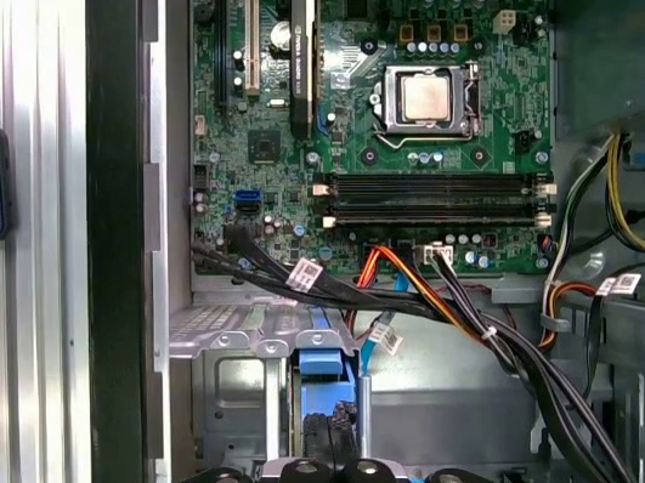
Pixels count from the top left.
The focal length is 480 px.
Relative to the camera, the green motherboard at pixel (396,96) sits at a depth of 325 millimeters.
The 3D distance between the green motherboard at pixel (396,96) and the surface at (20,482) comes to 380 millimeters.
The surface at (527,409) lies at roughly 354 millimeters from the camera.
